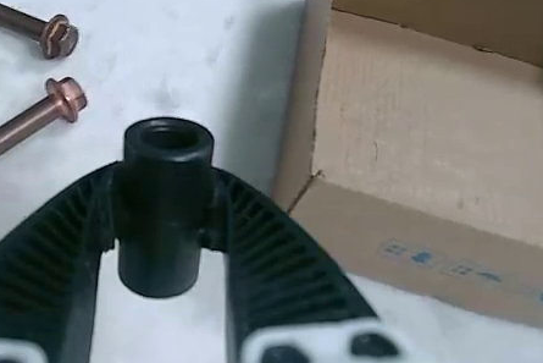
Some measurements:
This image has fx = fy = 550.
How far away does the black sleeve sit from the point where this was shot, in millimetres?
~121 mm
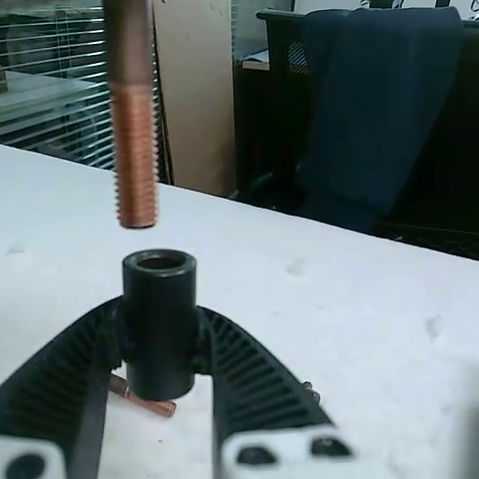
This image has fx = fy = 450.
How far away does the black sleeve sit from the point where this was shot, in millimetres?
~118 mm
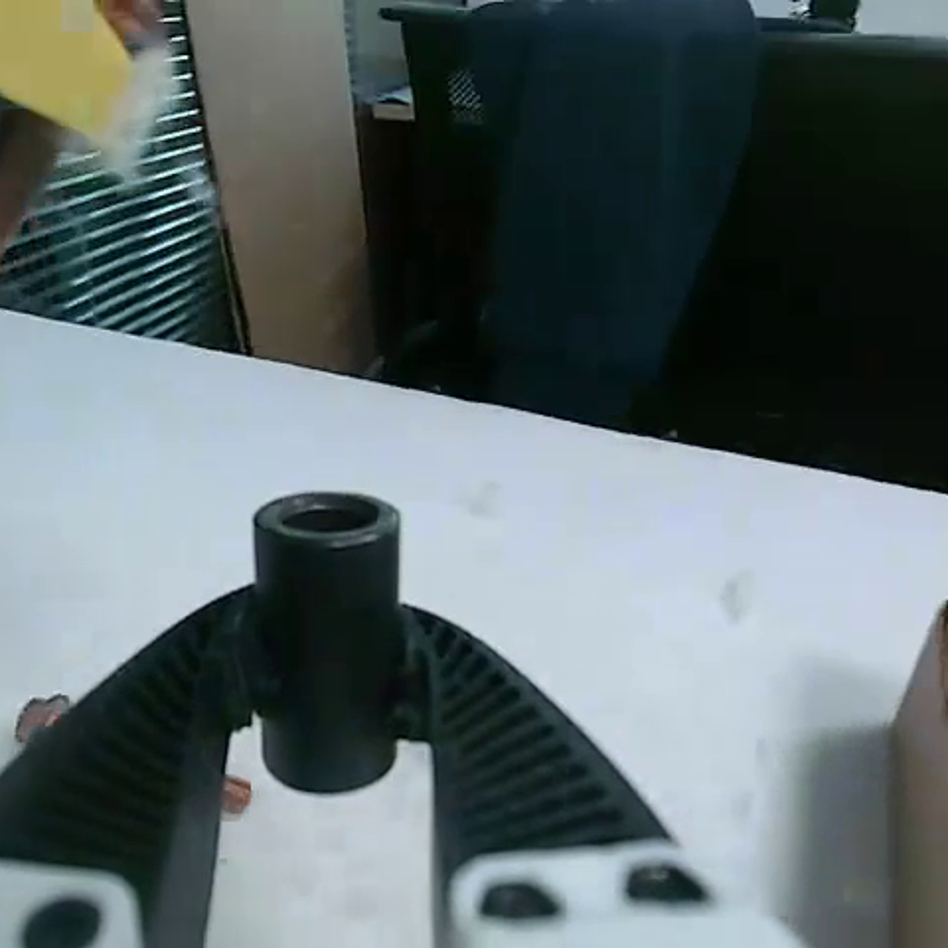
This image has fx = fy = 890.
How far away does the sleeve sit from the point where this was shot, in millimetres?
~116 mm
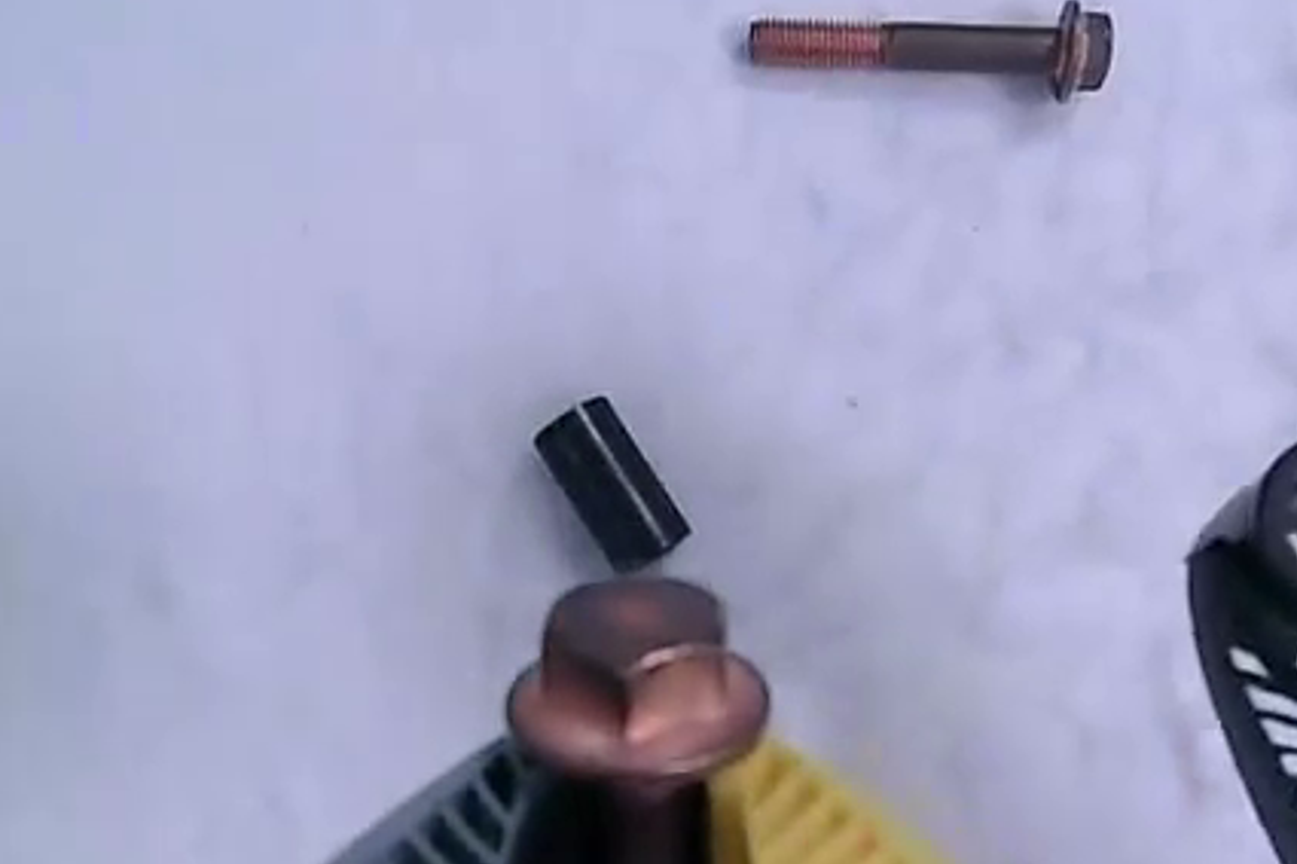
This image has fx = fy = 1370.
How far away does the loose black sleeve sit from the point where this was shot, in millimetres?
~273 mm
